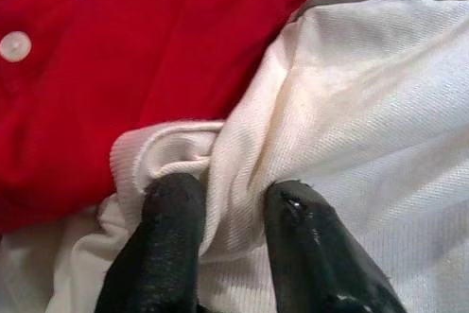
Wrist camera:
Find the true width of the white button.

Around 1.2 cm

